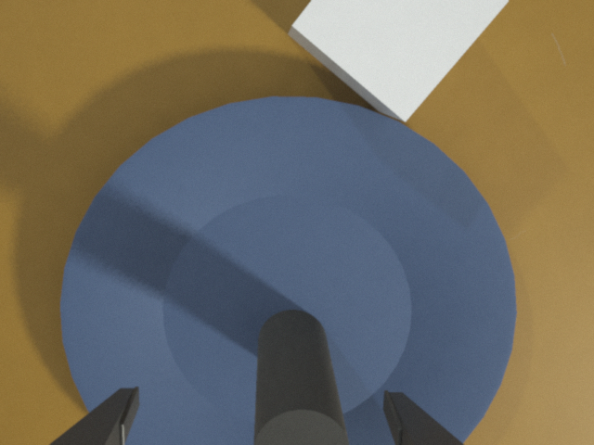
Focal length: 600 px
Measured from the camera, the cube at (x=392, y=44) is 21cm away.
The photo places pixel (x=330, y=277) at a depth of 29cm.
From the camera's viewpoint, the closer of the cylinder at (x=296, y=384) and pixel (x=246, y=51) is the cylinder at (x=296, y=384).
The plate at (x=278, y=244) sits 28cm from the camera.
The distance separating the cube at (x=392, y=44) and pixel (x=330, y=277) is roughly 12cm.
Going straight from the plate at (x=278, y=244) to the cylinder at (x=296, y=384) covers 8cm.
